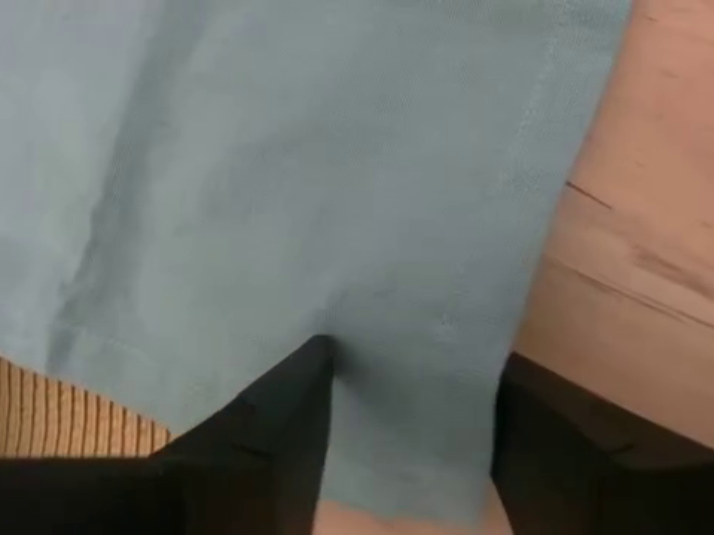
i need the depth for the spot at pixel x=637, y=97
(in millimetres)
Roughly 105 mm
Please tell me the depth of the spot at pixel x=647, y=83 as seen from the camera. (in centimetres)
Roughly 10.5 cm
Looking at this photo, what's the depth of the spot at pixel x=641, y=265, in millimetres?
Roughly 102 mm
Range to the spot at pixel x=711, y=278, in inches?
Roughly 3.8 in
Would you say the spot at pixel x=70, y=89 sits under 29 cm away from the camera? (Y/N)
Y
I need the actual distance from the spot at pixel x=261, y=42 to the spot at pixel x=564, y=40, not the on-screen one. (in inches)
Roughly 3.0 in
